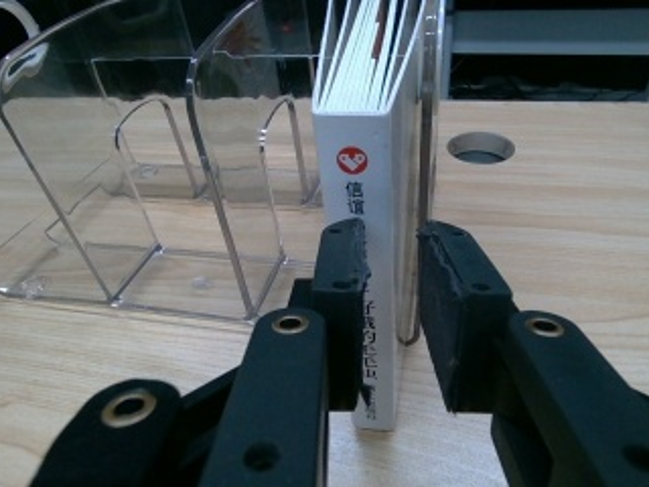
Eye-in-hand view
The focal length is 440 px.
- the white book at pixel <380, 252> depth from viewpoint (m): 0.106
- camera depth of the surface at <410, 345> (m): 0.201
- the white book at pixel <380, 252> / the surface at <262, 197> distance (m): 0.117
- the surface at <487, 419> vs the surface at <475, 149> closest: surface at <487, 419>
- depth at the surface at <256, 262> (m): 0.210
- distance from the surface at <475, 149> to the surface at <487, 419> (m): 0.222
